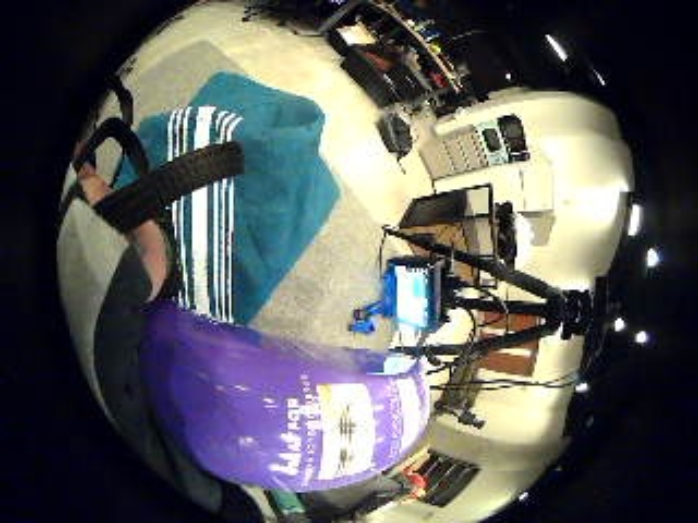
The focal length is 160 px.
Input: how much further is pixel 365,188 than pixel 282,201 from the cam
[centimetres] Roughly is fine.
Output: 89 cm
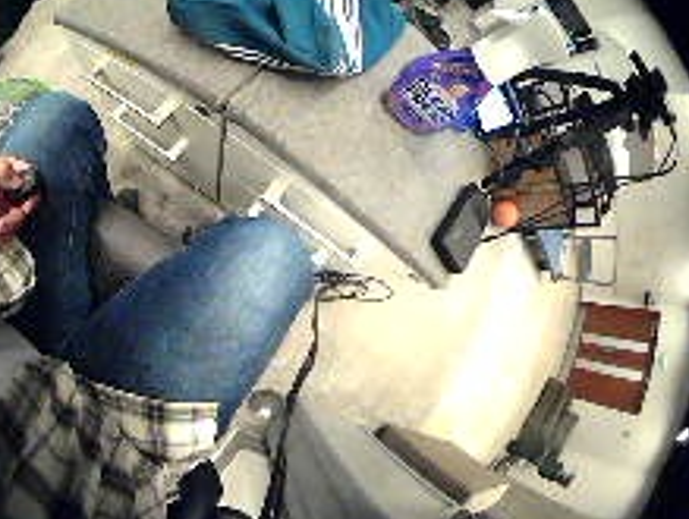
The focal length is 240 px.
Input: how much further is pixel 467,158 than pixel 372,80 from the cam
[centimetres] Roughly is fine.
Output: 6 cm
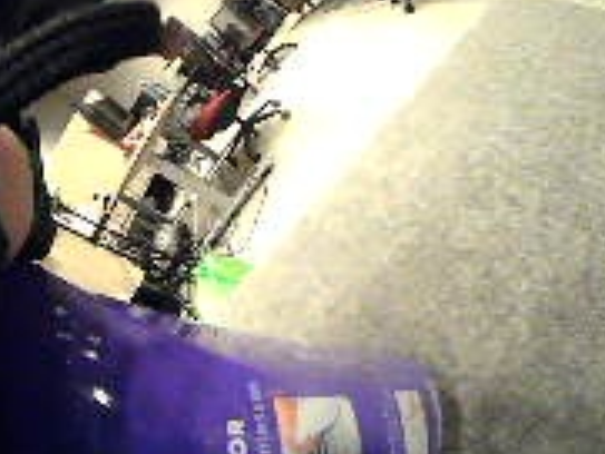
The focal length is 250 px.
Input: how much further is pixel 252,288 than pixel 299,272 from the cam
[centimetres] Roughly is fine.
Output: 3 cm
